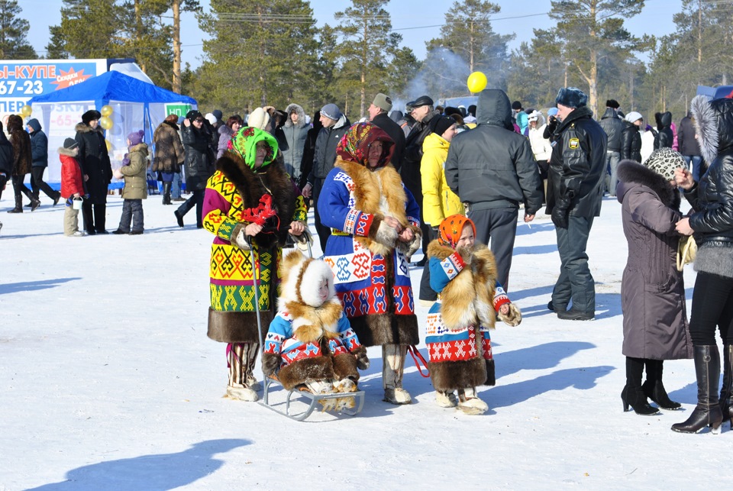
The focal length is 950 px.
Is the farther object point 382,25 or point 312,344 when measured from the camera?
point 382,25

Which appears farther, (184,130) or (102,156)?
(184,130)

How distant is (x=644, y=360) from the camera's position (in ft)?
17.7

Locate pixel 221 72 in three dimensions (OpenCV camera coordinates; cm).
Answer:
(-772, -920, 5025)

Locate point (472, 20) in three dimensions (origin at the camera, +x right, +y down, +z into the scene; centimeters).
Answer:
(765, -1630, 6850)

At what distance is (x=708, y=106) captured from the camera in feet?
15.9

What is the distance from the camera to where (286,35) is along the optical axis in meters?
51.6

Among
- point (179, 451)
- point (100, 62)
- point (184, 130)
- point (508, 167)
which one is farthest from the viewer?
point (100, 62)

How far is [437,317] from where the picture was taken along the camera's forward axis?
536 centimetres

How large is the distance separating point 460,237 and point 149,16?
47.7 m

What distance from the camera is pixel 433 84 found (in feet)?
219

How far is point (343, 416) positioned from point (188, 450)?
104 centimetres

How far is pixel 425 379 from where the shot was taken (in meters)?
6.36

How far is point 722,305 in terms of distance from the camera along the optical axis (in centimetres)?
482

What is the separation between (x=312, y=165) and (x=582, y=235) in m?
4.50

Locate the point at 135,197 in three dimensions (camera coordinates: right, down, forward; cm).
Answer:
(-360, -75, 1477)

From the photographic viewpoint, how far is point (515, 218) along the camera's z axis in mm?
7969

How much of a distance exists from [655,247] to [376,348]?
2782 mm

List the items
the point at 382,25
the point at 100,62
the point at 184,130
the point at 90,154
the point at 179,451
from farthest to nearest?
the point at 382,25
the point at 100,62
the point at 184,130
the point at 90,154
the point at 179,451

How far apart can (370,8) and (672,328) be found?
5603 centimetres

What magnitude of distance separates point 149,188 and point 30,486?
843 inches

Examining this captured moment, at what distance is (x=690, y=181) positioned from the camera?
4.97 metres

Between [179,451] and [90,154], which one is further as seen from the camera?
[90,154]
